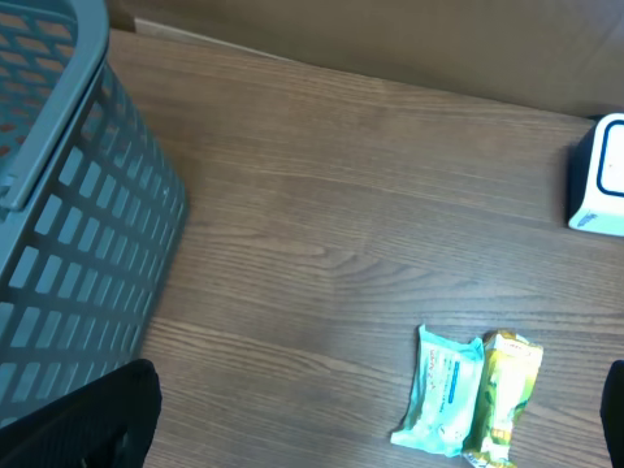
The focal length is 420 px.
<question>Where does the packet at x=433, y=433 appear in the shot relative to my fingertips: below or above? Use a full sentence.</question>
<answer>The packet at x=433, y=433 appears below the fingertips in the shot.</answer>
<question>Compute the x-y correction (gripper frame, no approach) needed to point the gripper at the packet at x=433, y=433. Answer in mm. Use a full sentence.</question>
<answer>The in-plane displacement from the gripper axis to the packet at x=433, y=433 amounts to 61 mm to the right and 298 mm down.</answer>
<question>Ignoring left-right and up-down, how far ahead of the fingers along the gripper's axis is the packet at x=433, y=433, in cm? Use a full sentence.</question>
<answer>Moving straight along its axis, the tool tip reaches the level of the packet at x=433, y=433 after 22.6 cm.</answer>
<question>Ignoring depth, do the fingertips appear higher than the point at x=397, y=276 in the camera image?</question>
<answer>No.</answer>
